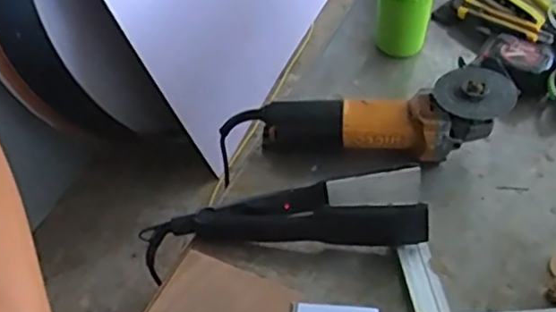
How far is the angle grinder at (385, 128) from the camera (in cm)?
76.4
